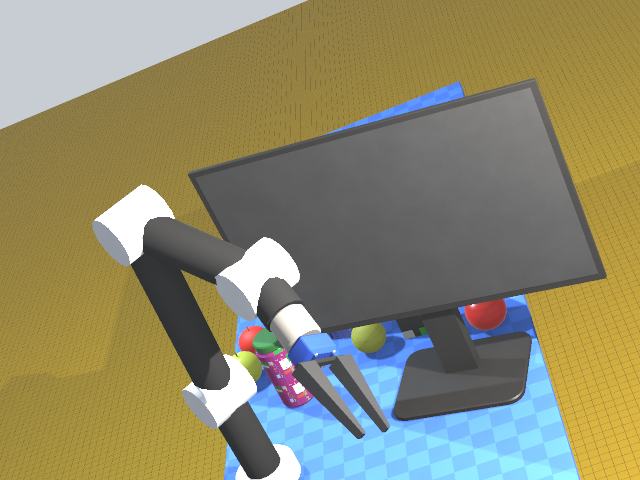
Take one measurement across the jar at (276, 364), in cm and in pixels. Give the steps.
Actual size ≈ 14.6 cm
Edges: (258, 333), (301, 405)
Size in the image = √((301 − 258)² + (405 − 333)²) = 84 px
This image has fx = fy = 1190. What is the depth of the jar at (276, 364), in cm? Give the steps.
Distance from the camera = focal length × actual size ÷ size in the image = 1190 × 14.6 ÷ 84 = 206.8 cm
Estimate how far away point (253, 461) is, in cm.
185.5
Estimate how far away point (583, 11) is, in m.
4.878
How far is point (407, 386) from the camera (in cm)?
195.7
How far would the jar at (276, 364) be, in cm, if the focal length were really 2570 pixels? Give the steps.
Distance from the camera = focal length × actual size ÷ size in the image = 2570 × 14.6 ÷ 84 = 446.7 cm
